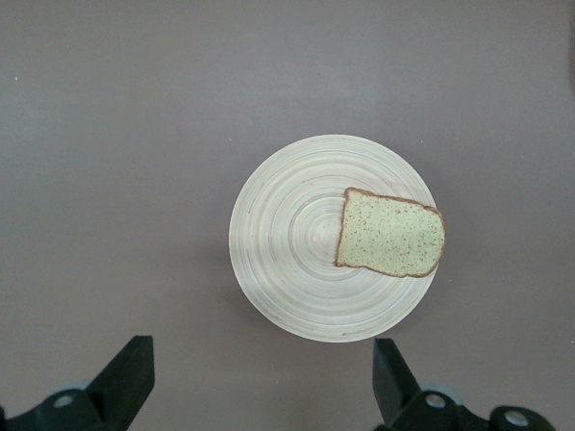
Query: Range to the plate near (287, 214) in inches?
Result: 21.6 in
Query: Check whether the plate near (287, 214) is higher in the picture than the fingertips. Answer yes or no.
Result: Yes
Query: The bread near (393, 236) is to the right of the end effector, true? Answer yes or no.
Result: Yes
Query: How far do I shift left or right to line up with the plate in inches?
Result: 0.3 in right
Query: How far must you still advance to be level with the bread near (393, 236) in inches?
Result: 13.7 in
